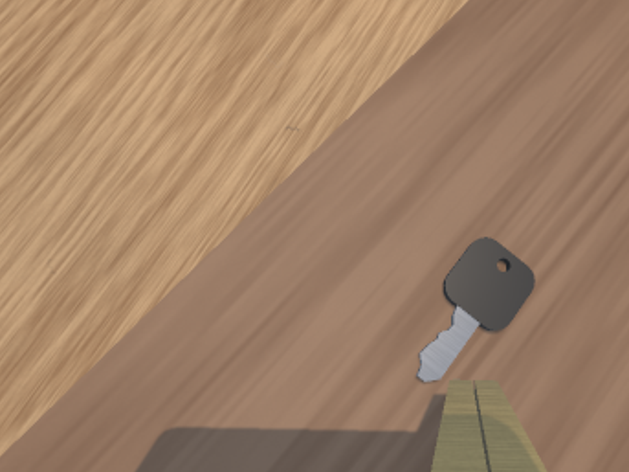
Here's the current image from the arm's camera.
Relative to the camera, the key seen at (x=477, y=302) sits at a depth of 11.8 cm.
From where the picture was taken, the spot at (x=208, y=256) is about 12.9 cm away.
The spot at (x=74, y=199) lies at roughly 13.5 cm from the camera.
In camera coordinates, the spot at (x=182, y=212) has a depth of 13.3 cm.
